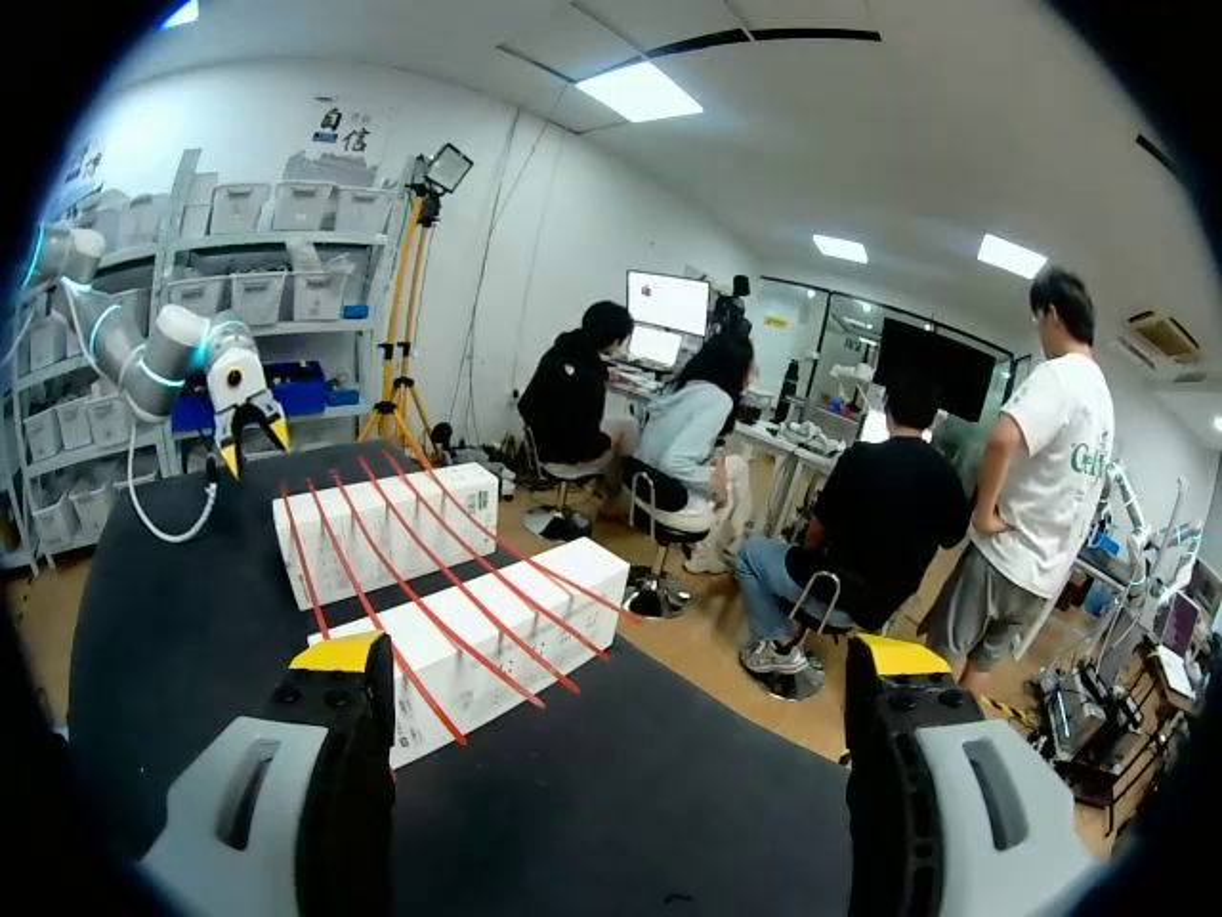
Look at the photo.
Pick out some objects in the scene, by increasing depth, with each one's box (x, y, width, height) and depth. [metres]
- white cardboard box: [330, 539, 298, 229], 0.245 m
- white plastic bin: [292, 271, 54, 50], 1.256 m
- white plastic bin: [336, 187, 57, 46], 1.275 m
- computer monitor: [626, 271, 84, 67], 2.330 m
- computer monitor: [628, 323, 54, 46], 2.572 m

